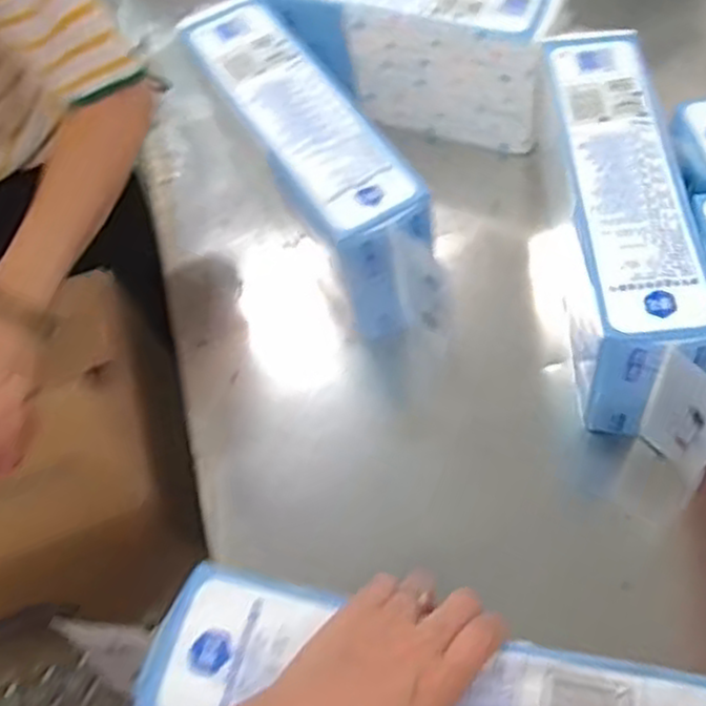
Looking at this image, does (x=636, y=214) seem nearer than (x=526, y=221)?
Yes

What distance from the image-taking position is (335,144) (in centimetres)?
64.1

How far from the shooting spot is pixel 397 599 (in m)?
0.461

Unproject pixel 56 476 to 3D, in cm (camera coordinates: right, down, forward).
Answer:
(-24.0, 9.8, 68.9)

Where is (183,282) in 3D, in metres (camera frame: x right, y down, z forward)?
(-0.166, -0.073, 0.795)

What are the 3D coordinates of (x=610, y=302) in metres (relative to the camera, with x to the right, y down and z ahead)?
(0.182, -0.036, 0.530)

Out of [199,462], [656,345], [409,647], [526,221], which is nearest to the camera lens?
[409,647]

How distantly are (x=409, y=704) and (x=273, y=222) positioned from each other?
20.35 inches

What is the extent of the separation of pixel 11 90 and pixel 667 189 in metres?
0.554

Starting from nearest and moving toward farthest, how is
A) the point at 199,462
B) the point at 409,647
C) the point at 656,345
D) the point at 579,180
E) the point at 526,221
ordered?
the point at 409,647 → the point at 656,345 → the point at 579,180 → the point at 199,462 → the point at 526,221

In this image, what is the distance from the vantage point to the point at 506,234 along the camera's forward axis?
869 millimetres

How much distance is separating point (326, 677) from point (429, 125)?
1.876 ft

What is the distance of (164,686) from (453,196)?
580mm

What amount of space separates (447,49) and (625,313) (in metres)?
0.331

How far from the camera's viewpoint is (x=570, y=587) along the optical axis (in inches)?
34.78

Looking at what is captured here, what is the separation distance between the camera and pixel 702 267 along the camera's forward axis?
0.535 metres

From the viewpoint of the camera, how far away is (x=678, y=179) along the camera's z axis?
572 millimetres

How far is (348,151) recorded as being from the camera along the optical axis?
63.5cm

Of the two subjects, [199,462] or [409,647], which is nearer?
[409,647]

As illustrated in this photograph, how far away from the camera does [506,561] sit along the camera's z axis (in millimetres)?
918

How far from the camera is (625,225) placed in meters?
0.559

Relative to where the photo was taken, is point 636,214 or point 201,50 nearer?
point 636,214

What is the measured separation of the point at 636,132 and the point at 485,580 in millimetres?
557
